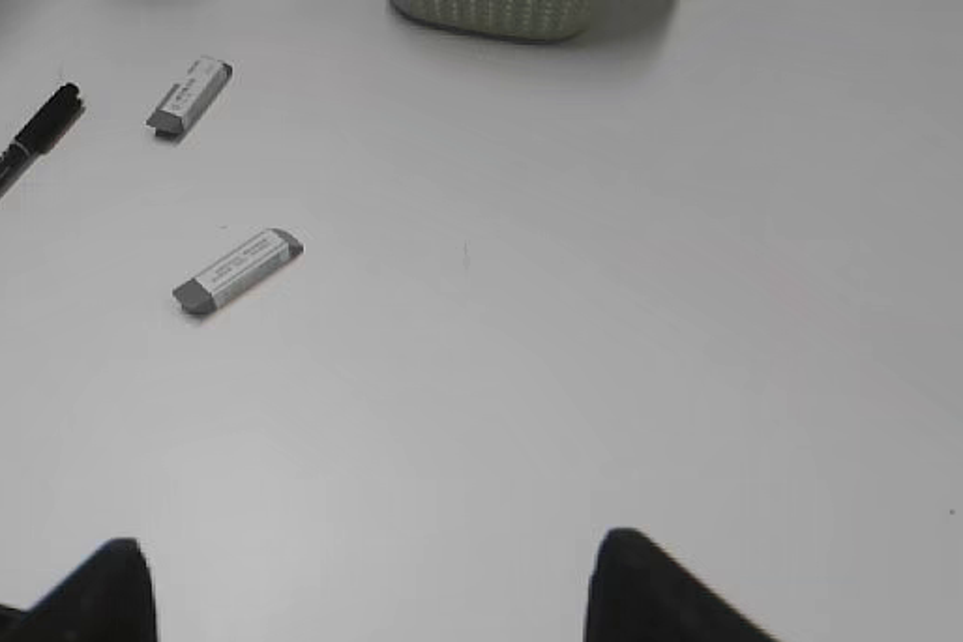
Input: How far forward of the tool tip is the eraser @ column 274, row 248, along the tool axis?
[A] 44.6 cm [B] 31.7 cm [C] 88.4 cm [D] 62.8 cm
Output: B
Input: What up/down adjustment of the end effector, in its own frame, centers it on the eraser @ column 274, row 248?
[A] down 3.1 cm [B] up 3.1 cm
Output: A
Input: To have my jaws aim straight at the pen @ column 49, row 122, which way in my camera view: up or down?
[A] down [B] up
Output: B
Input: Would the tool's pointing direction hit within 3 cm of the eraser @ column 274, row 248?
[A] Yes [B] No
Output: B
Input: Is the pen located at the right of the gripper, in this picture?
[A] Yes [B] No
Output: B
